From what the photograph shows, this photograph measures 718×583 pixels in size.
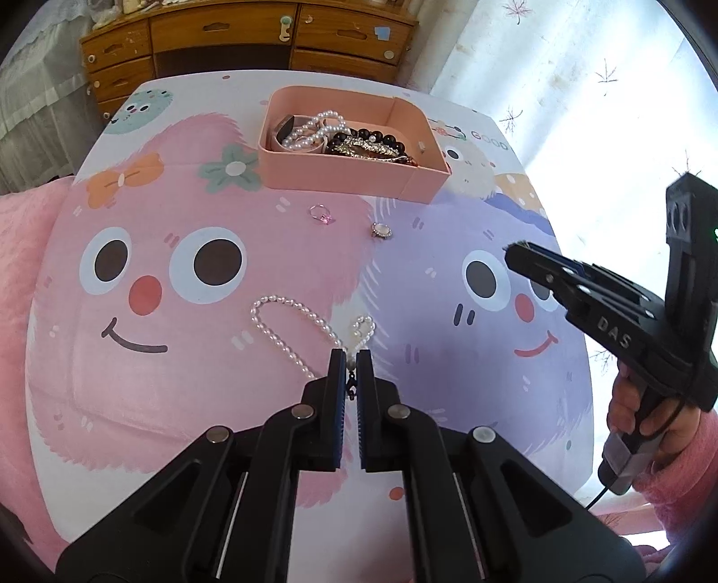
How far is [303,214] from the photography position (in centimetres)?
24.2

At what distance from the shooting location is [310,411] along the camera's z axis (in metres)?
0.074

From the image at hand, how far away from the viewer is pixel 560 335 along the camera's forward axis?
0.874 feet

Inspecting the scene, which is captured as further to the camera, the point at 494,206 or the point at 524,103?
the point at 524,103

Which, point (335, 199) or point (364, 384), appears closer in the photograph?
point (364, 384)

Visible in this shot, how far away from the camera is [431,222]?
274 millimetres

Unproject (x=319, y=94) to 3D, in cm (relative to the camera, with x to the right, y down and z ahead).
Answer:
(-3.8, -21.9, 26.7)

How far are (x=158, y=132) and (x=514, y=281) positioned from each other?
0.467 meters

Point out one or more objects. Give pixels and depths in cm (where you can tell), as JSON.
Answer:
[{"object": "round pearl brooch", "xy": [380, 230], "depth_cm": 24.9}, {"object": "pink box", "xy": [355, 180], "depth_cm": 24.4}, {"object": "pink-stone ring", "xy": [322, 215]}, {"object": "table", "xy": [135, 404], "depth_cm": 14.7}, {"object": "white pearl necklace", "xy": [287, 332]}]

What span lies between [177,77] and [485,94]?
1.954 feet

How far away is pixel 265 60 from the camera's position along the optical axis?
25.41 inches

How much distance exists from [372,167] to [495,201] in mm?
195

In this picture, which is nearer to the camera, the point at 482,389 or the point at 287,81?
the point at 482,389

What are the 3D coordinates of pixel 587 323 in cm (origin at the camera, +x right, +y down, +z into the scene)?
(11.2, 2.0, 9.5)

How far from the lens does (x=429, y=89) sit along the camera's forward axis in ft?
1.665

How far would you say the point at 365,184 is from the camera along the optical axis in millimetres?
252

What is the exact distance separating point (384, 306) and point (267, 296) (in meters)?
0.095

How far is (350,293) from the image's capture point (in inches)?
8.80
